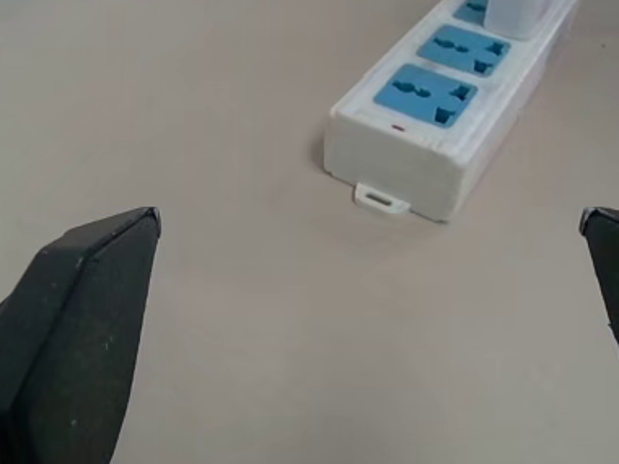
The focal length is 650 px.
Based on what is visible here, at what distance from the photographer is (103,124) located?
0.942 feet

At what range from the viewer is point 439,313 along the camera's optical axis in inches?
9.14

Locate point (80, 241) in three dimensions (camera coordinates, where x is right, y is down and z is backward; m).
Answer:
(-0.029, 0.001, -0.082)

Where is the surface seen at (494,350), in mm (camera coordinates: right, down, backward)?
(63, 40, -222)

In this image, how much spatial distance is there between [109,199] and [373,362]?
12.3cm

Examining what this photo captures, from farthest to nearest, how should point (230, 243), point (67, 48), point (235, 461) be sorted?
point (67, 48), point (230, 243), point (235, 461)

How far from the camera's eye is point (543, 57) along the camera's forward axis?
0.300m

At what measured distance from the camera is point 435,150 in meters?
0.239

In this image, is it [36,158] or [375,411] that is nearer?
[375,411]

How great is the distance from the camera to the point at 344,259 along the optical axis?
24.6 cm

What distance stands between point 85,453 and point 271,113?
0.240 metres

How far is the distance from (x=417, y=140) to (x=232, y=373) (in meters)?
0.108

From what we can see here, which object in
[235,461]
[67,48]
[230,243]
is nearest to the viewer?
[235,461]

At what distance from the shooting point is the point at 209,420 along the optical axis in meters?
0.200

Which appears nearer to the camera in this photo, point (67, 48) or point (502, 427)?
point (502, 427)

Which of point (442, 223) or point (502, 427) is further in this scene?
point (442, 223)

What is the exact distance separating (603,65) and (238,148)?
0.677ft

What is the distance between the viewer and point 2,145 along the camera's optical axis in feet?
0.900

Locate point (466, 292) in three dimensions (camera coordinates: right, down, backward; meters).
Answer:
(0.058, 0.022, -0.239)

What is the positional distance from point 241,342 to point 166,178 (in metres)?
0.085

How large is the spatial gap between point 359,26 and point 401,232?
15.1 centimetres

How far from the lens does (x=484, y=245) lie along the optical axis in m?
0.254

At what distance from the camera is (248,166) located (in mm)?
275
